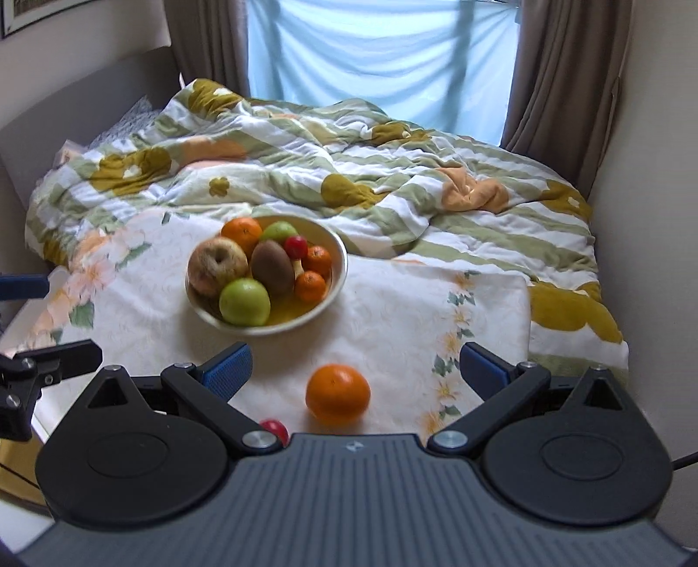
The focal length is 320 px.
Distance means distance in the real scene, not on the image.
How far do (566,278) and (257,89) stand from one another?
164.4 cm

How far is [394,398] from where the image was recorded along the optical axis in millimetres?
298

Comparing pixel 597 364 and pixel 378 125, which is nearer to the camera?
pixel 597 364

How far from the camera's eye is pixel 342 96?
1.436 meters

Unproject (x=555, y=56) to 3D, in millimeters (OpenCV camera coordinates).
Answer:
(742, -776, 831)

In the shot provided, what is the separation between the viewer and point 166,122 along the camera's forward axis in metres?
1.018

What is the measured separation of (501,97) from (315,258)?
1.322 m

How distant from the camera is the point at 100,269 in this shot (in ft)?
1.313

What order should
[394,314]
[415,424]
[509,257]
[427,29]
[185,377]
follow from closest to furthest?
[185,377]
[415,424]
[394,314]
[509,257]
[427,29]

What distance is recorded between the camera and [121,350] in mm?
312

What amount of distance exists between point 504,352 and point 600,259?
900 millimetres

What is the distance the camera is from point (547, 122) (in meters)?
1.034

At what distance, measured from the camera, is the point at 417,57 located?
1206 mm

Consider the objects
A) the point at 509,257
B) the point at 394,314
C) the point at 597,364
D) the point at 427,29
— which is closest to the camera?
the point at 394,314

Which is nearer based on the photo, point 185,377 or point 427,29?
point 185,377

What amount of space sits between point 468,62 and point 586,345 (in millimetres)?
1254

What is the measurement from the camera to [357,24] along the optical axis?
117.0 centimetres

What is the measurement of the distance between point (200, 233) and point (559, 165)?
1356 millimetres

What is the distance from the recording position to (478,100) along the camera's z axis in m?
1.251

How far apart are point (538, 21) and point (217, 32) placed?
1.392 m

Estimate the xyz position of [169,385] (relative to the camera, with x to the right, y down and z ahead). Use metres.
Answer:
(-0.052, 0.033, 0.077)

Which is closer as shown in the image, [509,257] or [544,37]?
[509,257]

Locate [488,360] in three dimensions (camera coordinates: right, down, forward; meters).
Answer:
(0.053, 0.036, 0.115)
